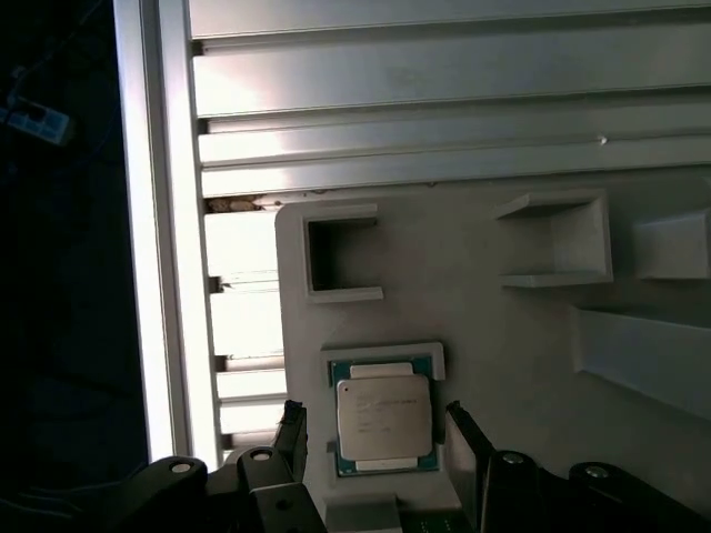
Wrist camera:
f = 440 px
### Tell me how far it is between the spot at (382, 416) and the spot at (511, 333). In metres, please. Leave out the unit.
0.075

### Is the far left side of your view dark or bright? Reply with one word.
Dark

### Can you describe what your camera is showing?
A computer processor sits in a grey holder plate with several raised brackets, on a ridged metal surface, with black gripper fingers at the bottom of the view.

### Tell me the distance between the spot at pixel (322, 163) and the spot at pixel (601, 160). In metres, please. Leave out the unit.
0.141

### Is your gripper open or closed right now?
It's open

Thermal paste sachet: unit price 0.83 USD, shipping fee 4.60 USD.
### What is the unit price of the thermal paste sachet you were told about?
0.83 USD

